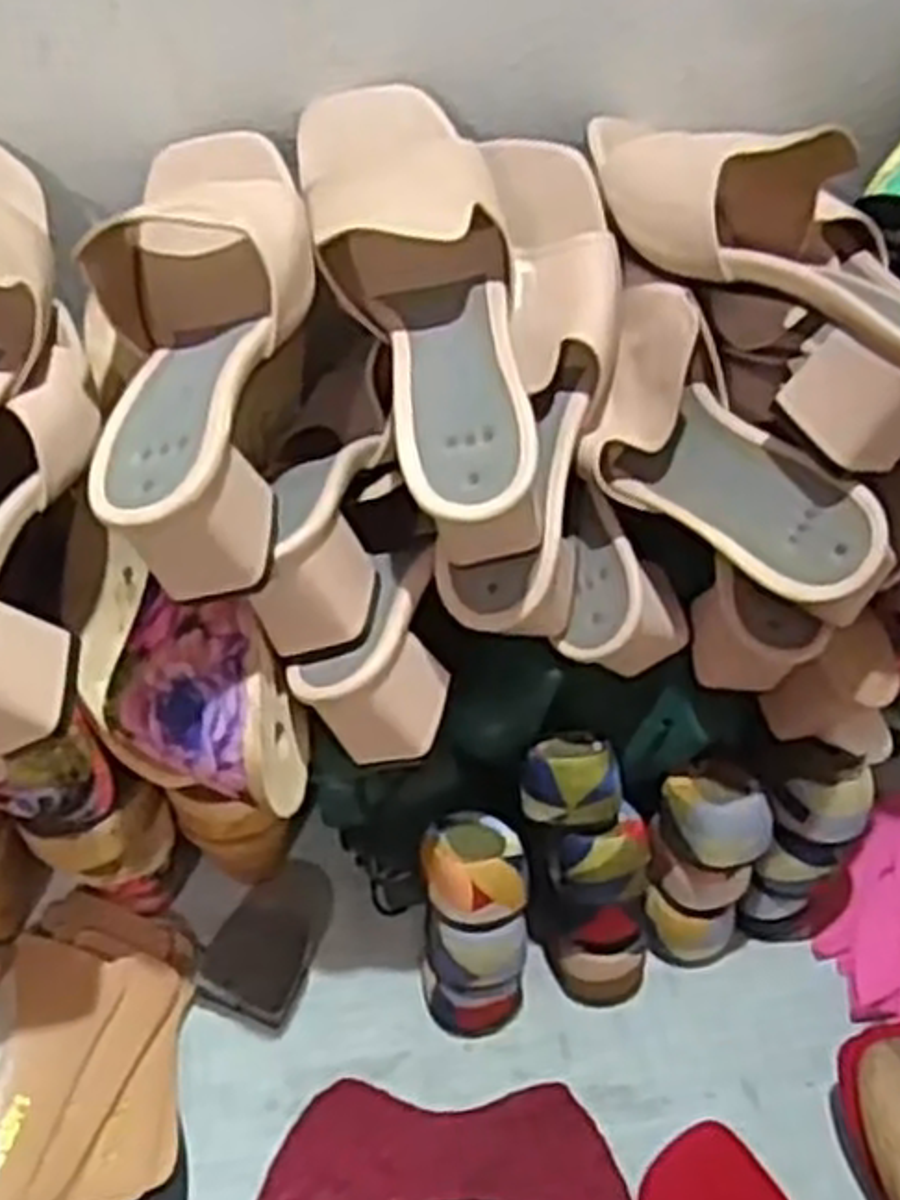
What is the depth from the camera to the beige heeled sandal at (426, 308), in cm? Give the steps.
Opposite edges: (373, 86), (482, 560)
Real size across the line of sight ≈ 22.2 cm
Size in pixels = √((482 − 373)² + (560 − 86)²) = 486 px
Focal length ≈ 1270 px
Depth = focal length × real size / size in pixels = 1270 × 22.2 / 486 = 58.0 cm
